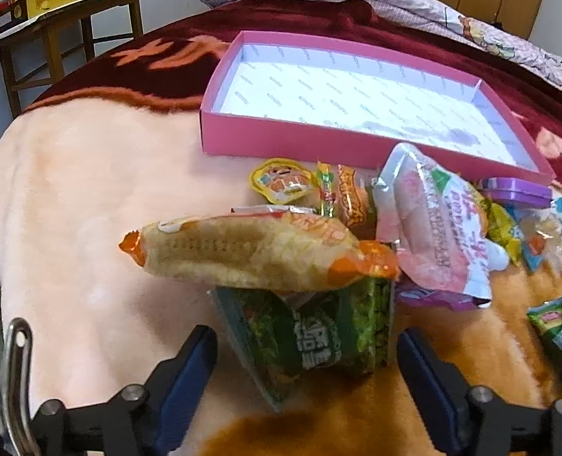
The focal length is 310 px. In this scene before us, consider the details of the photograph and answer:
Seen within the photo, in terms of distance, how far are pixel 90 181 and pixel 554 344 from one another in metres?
0.31

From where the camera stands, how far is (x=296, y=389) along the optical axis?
0.373ft

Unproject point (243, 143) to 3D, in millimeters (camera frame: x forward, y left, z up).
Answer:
(185, 23, 52)

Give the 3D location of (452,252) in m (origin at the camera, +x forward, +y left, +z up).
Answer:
(0.110, -0.069, -0.009)

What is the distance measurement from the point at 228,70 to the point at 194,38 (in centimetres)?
19.9

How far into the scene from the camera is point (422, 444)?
97 mm

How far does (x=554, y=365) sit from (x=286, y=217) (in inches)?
7.19

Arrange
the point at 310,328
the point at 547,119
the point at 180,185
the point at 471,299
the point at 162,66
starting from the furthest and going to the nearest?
the point at 547,119, the point at 162,66, the point at 180,185, the point at 471,299, the point at 310,328

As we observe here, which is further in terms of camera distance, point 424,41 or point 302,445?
point 424,41

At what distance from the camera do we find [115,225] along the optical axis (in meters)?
0.15

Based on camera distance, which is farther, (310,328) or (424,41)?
(424,41)

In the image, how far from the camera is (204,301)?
13.3 centimetres

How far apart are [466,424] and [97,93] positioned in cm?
35.7

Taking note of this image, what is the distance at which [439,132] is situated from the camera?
0.24 meters

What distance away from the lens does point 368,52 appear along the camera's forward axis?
28.0cm

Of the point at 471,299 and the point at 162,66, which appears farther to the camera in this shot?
the point at 162,66

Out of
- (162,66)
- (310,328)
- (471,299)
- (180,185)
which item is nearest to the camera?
(310,328)

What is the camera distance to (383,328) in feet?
0.38

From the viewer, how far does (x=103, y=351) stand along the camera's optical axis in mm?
115

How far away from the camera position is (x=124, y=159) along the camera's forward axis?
0.19 m

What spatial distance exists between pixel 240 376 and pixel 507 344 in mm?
141

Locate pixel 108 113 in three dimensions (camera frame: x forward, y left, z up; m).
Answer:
(0.227, 0.152, 0.102)

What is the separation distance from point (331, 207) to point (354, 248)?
0.07 meters
